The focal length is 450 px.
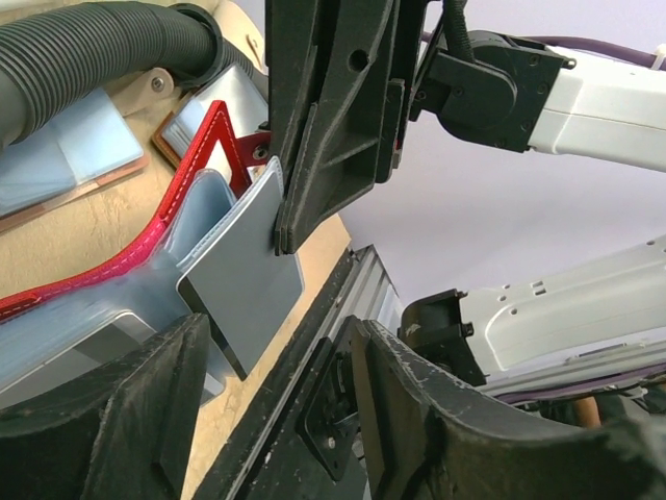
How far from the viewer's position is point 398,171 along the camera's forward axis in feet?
2.193

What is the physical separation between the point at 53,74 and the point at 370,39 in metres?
0.156

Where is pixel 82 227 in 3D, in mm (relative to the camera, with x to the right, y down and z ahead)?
(-156, -14, 268)

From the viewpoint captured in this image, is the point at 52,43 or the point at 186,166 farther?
the point at 52,43

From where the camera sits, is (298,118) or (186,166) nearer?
(186,166)

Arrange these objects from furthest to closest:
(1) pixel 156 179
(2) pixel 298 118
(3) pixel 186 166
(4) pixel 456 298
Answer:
(4) pixel 456 298 → (1) pixel 156 179 → (2) pixel 298 118 → (3) pixel 186 166

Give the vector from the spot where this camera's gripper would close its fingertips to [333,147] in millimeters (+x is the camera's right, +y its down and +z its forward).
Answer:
(18, -69, 44)

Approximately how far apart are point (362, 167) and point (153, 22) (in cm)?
20.4

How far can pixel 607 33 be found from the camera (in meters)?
0.547

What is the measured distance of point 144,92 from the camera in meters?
0.336

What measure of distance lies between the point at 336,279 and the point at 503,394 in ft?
1.190

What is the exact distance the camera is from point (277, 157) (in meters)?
0.165

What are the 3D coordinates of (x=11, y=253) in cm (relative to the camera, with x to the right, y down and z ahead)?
(-17.0, 0.2, 22.4)

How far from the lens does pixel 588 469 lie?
0.038 meters

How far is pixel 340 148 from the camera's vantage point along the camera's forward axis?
0.652 ft

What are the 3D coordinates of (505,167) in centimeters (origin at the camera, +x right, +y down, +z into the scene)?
(23.4, -11.3, 63.1)

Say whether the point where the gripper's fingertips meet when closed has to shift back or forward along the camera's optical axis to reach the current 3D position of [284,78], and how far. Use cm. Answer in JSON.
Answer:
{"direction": "forward", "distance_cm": 2.9}

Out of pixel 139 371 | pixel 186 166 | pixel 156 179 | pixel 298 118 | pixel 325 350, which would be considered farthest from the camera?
pixel 325 350

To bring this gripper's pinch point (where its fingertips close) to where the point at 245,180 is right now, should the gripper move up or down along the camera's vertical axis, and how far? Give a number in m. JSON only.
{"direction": "up", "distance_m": 0.055}

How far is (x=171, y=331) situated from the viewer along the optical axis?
0.391 ft

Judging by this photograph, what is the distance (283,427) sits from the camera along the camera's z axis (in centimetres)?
37.0

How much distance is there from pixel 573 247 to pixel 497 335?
344mm

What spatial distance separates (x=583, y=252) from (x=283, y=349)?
0.469 metres

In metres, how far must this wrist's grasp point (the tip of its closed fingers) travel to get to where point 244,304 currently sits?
0.027

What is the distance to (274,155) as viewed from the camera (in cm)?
16.6

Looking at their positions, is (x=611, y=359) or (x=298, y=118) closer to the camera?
(x=298, y=118)

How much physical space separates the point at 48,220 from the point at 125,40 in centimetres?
12.3
